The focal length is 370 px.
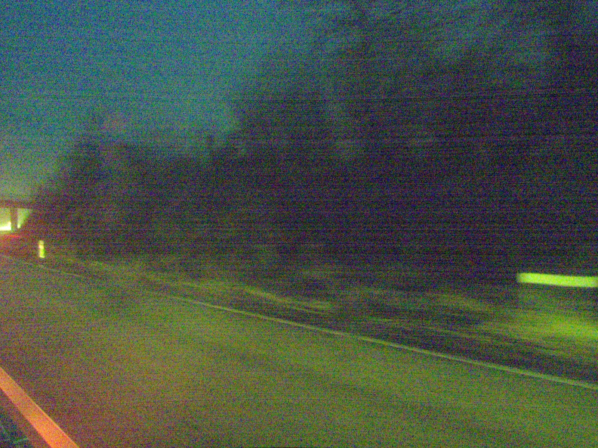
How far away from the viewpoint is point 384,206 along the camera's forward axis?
11.7 metres

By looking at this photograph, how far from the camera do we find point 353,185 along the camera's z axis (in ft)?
41.3

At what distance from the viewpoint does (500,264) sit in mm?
8648

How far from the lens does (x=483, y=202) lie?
8.95 metres

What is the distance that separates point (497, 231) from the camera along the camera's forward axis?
874 centimetres

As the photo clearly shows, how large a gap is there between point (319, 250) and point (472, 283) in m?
4.94

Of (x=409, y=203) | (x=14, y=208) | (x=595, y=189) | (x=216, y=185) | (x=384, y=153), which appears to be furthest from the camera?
(x=14, y=208)

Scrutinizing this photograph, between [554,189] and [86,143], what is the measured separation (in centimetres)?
4364

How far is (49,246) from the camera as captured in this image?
30.1 meters

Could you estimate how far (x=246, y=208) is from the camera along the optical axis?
14.1 m

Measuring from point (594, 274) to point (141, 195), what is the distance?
66.9ft

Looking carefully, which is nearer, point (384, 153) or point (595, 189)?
point (595, 189)

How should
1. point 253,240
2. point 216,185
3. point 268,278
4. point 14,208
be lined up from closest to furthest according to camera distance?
point 268,278 → point 253,240 → point 216,185 → point 14,208

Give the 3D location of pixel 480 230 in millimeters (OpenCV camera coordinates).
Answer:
(4731, 173, 9909)

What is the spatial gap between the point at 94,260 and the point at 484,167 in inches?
788

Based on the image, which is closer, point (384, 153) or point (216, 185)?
point (384, 153)

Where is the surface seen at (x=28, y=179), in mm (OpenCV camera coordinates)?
(-31354, -5061, 42118)

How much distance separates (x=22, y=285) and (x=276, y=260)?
7.65 m

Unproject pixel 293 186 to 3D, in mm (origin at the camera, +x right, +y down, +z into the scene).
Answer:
(-210, -1267, 12760)

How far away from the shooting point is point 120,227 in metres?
24.3

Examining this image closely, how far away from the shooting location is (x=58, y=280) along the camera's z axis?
11.6m

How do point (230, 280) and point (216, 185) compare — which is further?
point (216, 185)

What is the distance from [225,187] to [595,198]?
39.3 feet
